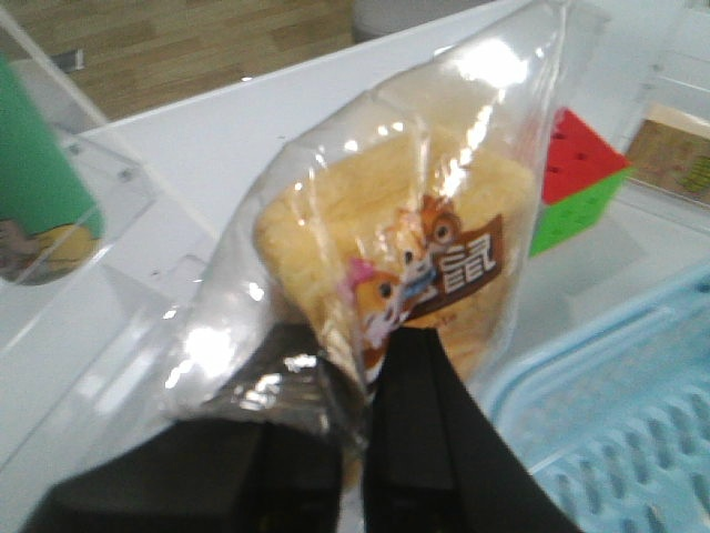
depth check: the golden-brown bread located at (377, 232) beyond the green can located at (39, 177)?
No.

depth check: the spot at (475, 345) beyond the spot at (323, 318)?
Yes.

depth check: the spot at (305, 411) beyond the spot at (164, 168)?
No.

depth check: the spot at (466, 293) beyond the spot at (302, 486)?
Yes.

The spot at (602, 134): less than 1 m from camera?
Yes.

So how far is the green can located at (39, 177) from the golden-brown bread located at (377, 232)? Reply in plain English.
The golden-brown bread located at (377, 232) lies at a distance from the green can located at (39, 177) of about 0.221 m.

